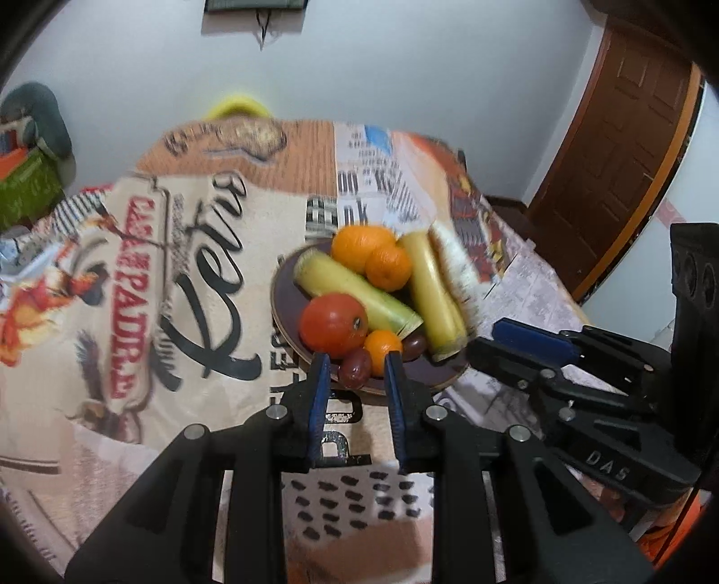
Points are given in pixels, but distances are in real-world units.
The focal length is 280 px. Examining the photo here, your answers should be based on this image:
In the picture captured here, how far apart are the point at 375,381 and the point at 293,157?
1.240 feet

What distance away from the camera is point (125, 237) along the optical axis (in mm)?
218

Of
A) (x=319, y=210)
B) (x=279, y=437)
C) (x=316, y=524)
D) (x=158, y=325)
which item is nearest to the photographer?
(x=279, y=437)

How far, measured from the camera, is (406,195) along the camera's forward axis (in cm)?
40.9

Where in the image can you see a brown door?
(629, 157)

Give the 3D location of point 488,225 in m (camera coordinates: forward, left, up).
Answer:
(0.415, -0.211, 0.107)

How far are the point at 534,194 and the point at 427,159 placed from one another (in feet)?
6.290

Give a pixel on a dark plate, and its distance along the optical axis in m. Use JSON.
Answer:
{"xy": [283, 288], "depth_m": 0.230}

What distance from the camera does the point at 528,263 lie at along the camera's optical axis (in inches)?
14.82

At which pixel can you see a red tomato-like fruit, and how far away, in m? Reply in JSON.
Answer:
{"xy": [333, 323], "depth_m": 0.177}

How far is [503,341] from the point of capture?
152 millimetres

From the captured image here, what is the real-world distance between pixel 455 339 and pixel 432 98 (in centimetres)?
139.9

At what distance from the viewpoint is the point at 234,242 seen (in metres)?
0.273

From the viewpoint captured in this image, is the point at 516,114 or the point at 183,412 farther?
the point at 516,114

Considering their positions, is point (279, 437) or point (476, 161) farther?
point (476, 161)

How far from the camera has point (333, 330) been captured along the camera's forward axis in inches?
6.93

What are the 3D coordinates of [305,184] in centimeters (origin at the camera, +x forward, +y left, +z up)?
(37.9, 8.1, 15.4)

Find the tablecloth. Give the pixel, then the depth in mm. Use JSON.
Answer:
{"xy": [180, 270], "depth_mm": 212}

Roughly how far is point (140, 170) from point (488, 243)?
53.3 cm

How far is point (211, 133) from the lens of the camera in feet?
1.152

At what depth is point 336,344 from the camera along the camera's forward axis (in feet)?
0.583
